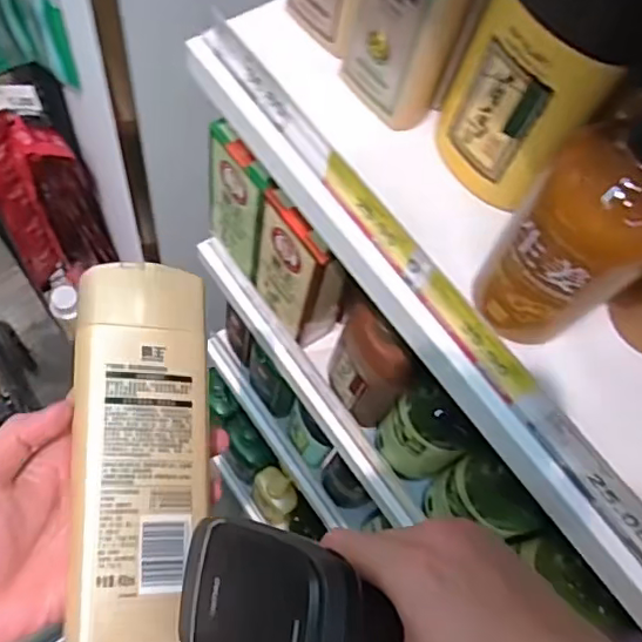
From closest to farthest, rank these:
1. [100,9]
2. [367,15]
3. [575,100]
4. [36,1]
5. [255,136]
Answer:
[575,100]
[367,15]
[255,136]
[100,9]
[36,1]

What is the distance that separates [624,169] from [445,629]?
0.735 feet

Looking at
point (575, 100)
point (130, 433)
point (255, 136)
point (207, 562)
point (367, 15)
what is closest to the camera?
point (207, 562)

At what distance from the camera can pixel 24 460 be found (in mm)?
333

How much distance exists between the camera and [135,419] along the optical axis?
34.8 centimetres

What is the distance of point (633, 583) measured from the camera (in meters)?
0.387

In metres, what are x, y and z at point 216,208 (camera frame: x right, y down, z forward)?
(-0.118, -0.124, 0.719)

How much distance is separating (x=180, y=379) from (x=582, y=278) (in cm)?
22.2

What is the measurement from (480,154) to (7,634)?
407mm

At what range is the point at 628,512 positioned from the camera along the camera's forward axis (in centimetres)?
37.6

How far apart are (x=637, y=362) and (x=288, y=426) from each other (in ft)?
1.991

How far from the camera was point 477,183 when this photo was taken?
470mm

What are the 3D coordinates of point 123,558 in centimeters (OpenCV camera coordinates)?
(-10.2, 12.3, 32.3)

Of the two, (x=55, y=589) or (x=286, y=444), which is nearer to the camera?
(x=55, y=589)

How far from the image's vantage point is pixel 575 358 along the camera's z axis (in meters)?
0.434

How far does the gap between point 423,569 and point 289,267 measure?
38.0 cm

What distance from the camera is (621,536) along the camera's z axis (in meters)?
0.393

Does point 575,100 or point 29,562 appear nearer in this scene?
point 29,562

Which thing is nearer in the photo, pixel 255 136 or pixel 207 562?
pixel 207 562

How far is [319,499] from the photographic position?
38.11 inches

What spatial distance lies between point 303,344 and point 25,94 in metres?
0.477

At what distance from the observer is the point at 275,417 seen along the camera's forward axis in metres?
0.994

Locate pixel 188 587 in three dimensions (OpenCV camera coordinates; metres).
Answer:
(-0.066, 0.132, 0.311)
